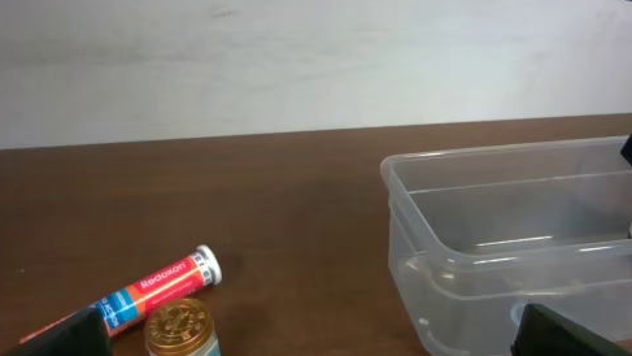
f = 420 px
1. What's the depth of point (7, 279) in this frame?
36 cm
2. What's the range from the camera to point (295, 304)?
33 cm
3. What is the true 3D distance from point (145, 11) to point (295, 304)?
41 cm
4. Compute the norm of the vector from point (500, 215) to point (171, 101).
44 cm
